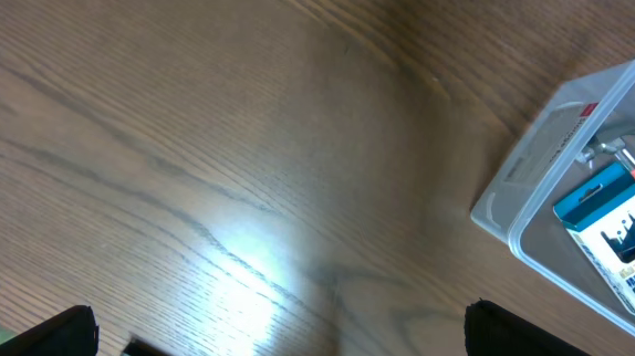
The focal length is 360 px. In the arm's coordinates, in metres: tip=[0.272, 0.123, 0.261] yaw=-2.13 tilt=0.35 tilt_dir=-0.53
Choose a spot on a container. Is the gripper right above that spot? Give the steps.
Container: pixel (594, 100)
Spot straight below the gripper: (292, 196)
Offset right in the picture ≈ 0.232 m
Offset up in the picture ≈ 0.086 m
Picture right, in the arm's axes = (cos(yaw), sin(yaw)) = (cos(-2.13), sin(-2.13)) = (-0.531, -0.848)
Picture up, in the arm's axes = (-sin(yaw), cos(yaw)) = (0.848, -0.531)
Move = offset right × picture right + offset up × picture up = 0.232 × (-0.531, -0.848) + 0.086 × (0.848, -0.531) = (-0.050, -0.242) m
New position = tip + move = (0.272, 0.123) + (-0.050, -0.242) = (0.222, -0.119) m
Distance to move = √((-0.050)² + (-0.242)²) = 0.247 m
Lined up (within 0.02 m)? 0.247 ≥ 0.02, so no
